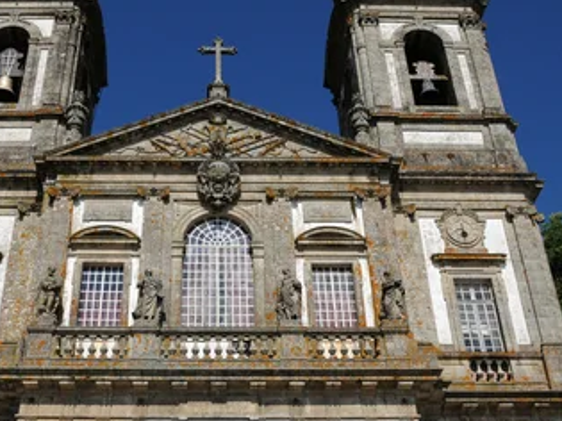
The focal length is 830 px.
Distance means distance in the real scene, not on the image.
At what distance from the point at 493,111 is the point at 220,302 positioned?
8880 mm

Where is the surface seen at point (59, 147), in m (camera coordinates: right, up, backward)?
(-4.98, 1.43, -18.33)

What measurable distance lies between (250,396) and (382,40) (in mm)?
11595

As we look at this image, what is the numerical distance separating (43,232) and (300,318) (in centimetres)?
569

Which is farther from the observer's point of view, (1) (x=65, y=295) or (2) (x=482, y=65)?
(2) (x=482, y=65)

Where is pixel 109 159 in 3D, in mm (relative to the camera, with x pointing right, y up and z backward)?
(-3735, 1110, -17830)

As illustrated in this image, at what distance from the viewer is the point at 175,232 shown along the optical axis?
1710cm

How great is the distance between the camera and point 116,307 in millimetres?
16128

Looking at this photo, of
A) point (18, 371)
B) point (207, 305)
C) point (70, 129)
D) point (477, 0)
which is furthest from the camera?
point (477, 0)

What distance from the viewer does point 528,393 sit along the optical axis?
618 inches

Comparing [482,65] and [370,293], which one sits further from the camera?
[482,65]

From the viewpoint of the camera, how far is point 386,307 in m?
15.5

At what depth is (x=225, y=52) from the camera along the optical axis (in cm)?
2060

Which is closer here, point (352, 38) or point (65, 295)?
point (65, 295)

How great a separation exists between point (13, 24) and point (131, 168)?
6.80m

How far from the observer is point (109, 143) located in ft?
59.9

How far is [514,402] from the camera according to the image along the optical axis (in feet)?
51.4

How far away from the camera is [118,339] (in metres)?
14.6

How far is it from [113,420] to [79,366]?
107 cm

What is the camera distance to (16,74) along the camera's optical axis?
68.8ft

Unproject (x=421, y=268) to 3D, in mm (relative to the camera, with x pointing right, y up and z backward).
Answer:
(2944, -1219, -17672)

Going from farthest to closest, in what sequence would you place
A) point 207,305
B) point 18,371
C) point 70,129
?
point 70,129
point 207,305
point 18,371

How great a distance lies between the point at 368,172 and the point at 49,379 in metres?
8.28
